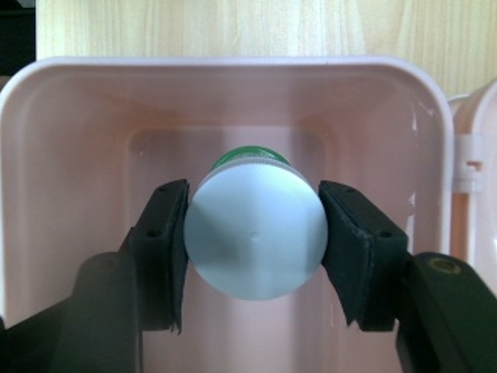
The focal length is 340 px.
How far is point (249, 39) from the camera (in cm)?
23.4
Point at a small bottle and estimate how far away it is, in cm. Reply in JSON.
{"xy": [257, 218], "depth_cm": 8.9}
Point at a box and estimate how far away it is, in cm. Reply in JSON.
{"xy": [112, 126], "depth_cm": 20.8}
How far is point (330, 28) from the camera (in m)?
0.231
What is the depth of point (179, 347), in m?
0.245
